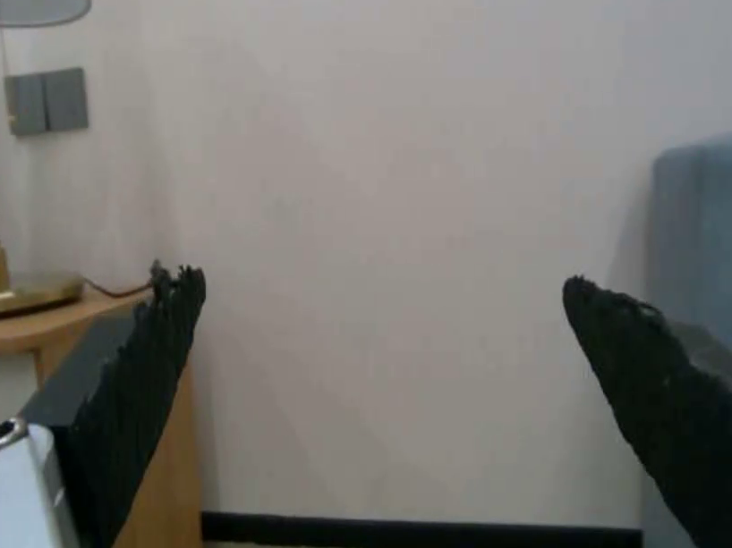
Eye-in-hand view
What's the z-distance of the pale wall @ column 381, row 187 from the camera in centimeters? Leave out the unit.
82
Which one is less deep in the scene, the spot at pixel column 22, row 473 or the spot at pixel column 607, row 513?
spot at pixel column 22, row 473
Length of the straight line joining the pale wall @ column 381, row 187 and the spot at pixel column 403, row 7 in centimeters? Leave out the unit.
24
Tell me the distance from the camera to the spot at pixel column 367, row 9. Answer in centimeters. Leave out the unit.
80
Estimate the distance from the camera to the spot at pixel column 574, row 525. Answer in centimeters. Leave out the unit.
83
